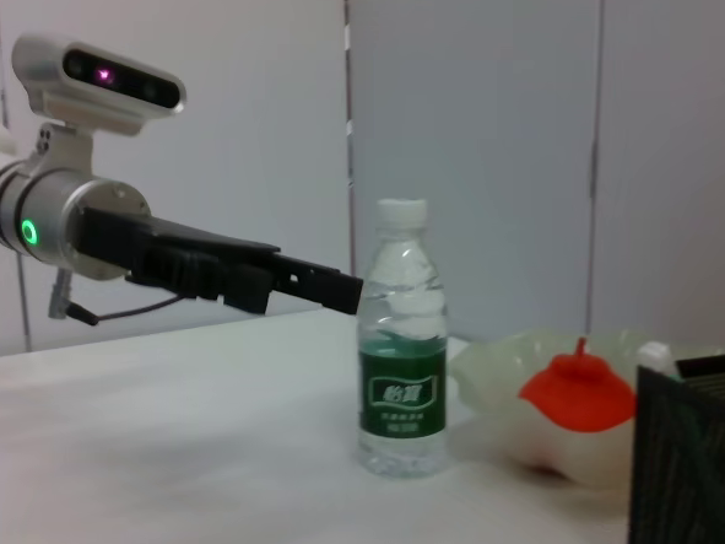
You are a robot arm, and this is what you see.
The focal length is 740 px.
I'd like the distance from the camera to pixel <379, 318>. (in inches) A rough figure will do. 19 in
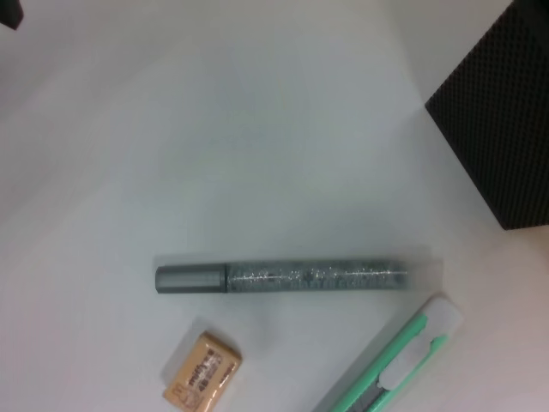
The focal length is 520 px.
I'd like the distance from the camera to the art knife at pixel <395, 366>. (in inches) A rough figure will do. 9 in
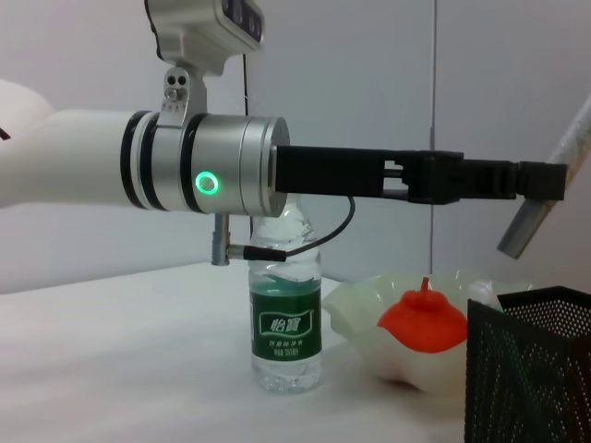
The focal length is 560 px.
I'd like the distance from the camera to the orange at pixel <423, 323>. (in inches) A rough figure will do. 18 in
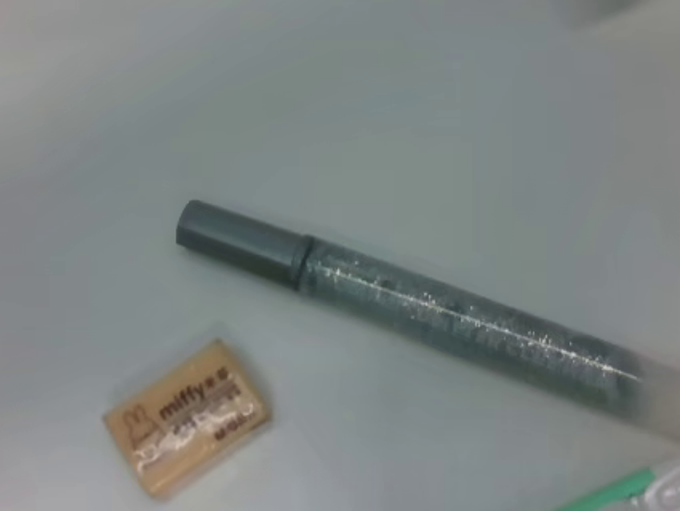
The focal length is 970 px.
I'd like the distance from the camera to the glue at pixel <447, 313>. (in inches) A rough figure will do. 9 in
